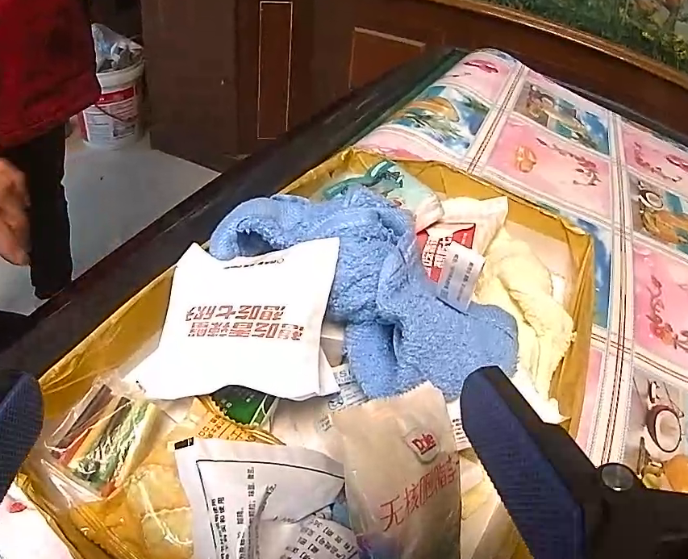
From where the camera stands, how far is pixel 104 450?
0.170 metres

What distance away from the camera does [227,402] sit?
20.2 cm

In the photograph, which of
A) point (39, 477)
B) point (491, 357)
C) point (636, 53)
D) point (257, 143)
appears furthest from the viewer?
point (257, 143)

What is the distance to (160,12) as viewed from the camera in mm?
1420

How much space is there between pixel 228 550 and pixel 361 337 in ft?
0.353

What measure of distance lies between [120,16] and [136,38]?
123 mm

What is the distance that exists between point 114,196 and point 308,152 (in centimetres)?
139.8

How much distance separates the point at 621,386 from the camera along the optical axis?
0.872 feet

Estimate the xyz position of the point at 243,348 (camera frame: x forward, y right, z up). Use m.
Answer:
(0.194, -0.039, -0.028)

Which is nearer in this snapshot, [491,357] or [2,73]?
[491,357]

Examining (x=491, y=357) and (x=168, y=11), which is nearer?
(x=491, y=357)

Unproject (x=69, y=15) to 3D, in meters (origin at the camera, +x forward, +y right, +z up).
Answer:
(0.537, -0.367, 0.363)

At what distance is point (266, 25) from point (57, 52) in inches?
38.68

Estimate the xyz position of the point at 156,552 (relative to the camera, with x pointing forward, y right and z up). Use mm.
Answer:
(148, -61, -99)

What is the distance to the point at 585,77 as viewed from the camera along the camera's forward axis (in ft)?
3.801

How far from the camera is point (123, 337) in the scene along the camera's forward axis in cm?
20.4

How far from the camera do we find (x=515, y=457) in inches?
3.70

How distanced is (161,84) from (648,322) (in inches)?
68.49

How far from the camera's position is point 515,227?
31.9 centimetres

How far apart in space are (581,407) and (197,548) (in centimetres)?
16.2

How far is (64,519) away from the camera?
144 mm

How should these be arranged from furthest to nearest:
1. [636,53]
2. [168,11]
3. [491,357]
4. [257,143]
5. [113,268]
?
[257,143], [168,11], [636,53], [113,268], [491,357]

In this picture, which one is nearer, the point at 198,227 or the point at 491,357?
the point at 491,357
